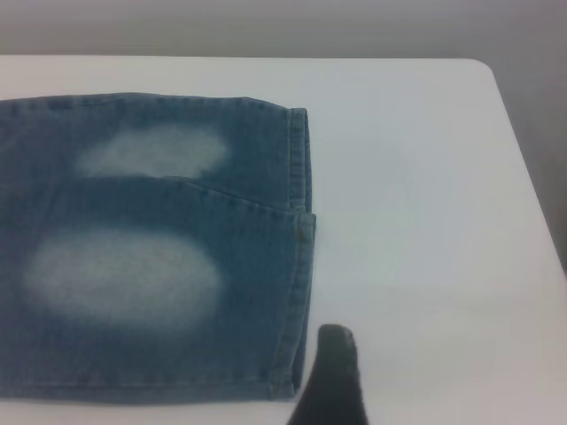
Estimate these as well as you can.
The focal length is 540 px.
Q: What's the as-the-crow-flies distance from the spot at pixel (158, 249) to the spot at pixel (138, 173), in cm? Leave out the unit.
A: 11.1
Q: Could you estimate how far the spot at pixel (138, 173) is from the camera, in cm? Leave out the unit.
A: 59.1
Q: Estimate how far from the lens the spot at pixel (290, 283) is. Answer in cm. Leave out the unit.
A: 50.5
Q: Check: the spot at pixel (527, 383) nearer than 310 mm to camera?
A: No.
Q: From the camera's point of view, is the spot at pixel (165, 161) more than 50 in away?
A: No.
